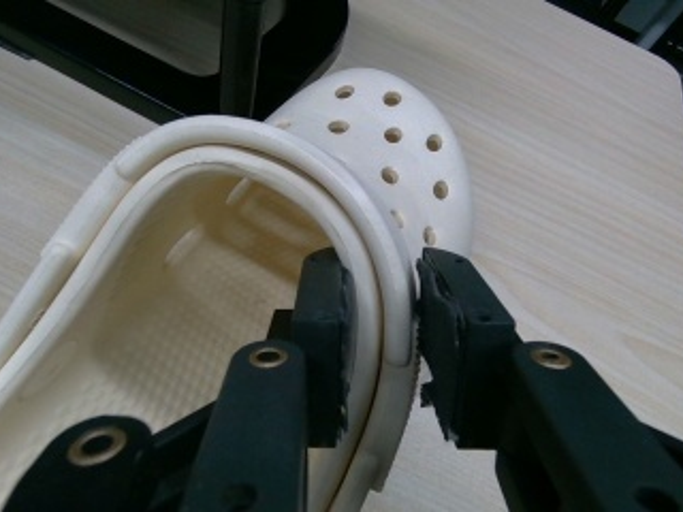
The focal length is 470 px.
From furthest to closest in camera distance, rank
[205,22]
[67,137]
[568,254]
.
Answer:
1. [205,22]
2. [568,254]
3. [67,137]

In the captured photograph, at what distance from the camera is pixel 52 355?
10.6cm

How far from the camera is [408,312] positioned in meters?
0.095

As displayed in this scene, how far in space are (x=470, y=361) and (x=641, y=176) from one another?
31.4cm

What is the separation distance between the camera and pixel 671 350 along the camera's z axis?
9.28 inches

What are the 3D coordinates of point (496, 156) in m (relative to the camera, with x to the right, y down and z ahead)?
(0.095, -0.061, 0.285)

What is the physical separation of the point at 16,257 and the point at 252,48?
124 mm

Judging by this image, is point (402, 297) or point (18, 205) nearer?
point (402, 297)

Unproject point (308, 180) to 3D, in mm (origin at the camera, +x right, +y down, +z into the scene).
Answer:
(-7, -16, 97)

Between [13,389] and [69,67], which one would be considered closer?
[13,389]

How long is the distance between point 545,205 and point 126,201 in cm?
23.9

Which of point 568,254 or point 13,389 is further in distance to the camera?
point 568,254

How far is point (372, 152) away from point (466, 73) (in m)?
0.205

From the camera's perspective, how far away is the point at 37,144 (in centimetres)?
20.6

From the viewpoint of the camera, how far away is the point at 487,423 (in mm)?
78

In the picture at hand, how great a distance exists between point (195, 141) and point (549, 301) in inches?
7.71

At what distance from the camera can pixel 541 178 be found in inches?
11.25

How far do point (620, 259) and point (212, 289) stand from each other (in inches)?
8.90

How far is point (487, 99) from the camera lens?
1.046ft

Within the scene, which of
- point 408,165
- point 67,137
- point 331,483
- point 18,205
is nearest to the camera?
point 331,483

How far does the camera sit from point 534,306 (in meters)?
0.228

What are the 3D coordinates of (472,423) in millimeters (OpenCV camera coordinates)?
(22, 28, 78)

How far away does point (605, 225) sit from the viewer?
27.7cm
